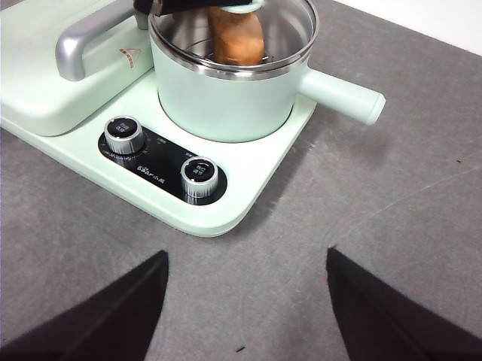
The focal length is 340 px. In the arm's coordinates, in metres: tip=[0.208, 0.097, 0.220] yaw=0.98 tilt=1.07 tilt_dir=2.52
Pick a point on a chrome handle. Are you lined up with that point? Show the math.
Chrome handle: pixel (76, 37)
Spot straight below the gripper: below the image
Offset right in the image ≈ -0.150 m
Offset up in the image ≈ 0.234 m
Image right, in the arm's axes = (cos(yaw), sin(yaw)) = (cos(0.98), sin(0.98)) = (0.557, 0.830)
Image up, in the arm's axes = (-sin(yaw), cos(yaw)) = (-0.830, 0.557)
Move = offset right * image right + offset up * image up = -0.150 * (0.557, 0.830) + 0.234 * (-0.830, 0.557) = (-0.278, 0.006) m
New position = tip + move = (0.208, 0.097) + (-0.278, 0.006) = (-0.070, 0.103) m
Length of the move = sqrt((-0.278)^2 + 0.006^2) = 0.278 m
Lined up (within 0.02 m)? 0.278 >= 0.02, so no
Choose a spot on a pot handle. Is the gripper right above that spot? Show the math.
Pot handle: pixel (357, 101)
Spot straight below the gripper: below the image
Offset right in the image ≈ 0.106 m
Offset up in the image ≈ 0.201 m
Image right, in the arm's axes = (cos(yaw), sin(yaw)) = (cos(0.98), sin(0.98)) = (0.557, 0.830)
Image up, in the arm's axes = (-sin(yaw), cos(yaw)) = (-0.830, 0.557)
Move = offset right * image right + offset up * image up = 0.106 * (0.557, 0.830) + 0.201 * (-0.830, 0.557) = (-0.108, 0.200) m
New position = tip + move = (0.208, 0.097) + (-0.108, 0.200) = (0.100, 0.297) m
Length of the move = sqrt((-0.108)^2 + 0.200^2) = 0.227 m
Lined up (within 0.02 m)? 0.227 >= 0.02, so no
